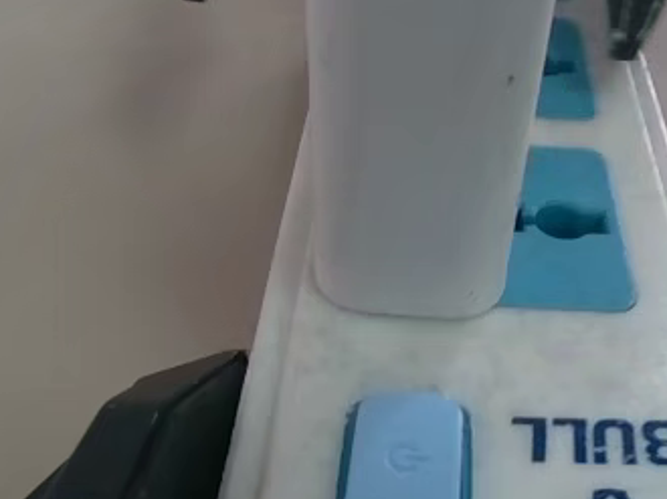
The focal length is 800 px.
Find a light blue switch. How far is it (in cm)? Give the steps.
Position in the image: (403, 491)
Edges: (344, 481), (461, 481)
Size in pixels = 461 - 344 = 117 px
Actual size ~ 1.1 cm
Depth = focal length * actual size / size in pixels = 800 * 1.1 / 117 = 7.5 cm
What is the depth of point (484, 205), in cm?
8.3
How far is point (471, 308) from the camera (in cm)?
9.3
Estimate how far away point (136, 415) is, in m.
0.08
